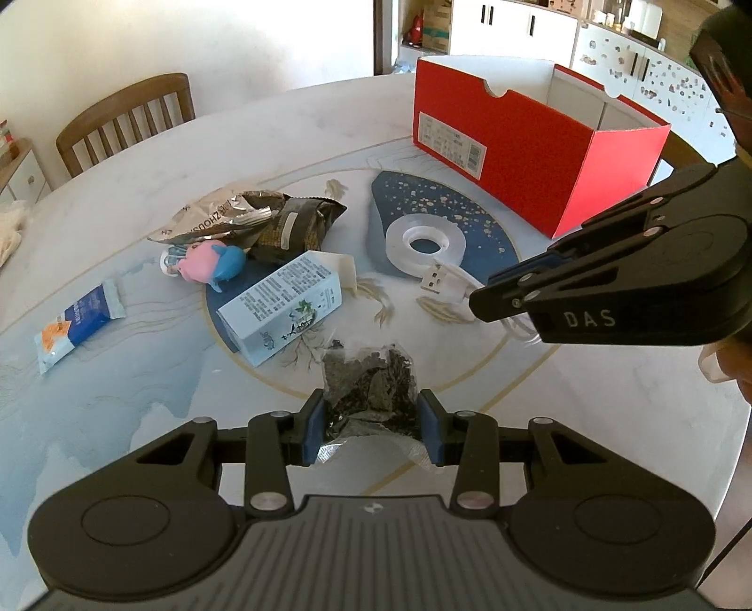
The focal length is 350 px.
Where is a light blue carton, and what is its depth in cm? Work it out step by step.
Position in the image: (291, 300)
Opposite edges: (234, 340), (334, 271)
Apparent size = √((334 − 234)² + (340 − 271)²) = 121 px
Physical size ≈ 7.0 cm
Distance from the camera = focal length × physical size ÷ apparent size = 350 × 7.0 ÷ 121 = 20.2 cm
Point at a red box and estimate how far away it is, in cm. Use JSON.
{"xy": [531, 130], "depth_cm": 23.3}
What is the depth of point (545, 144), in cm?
22.9
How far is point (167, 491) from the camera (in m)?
0.056
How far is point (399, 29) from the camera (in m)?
2.250
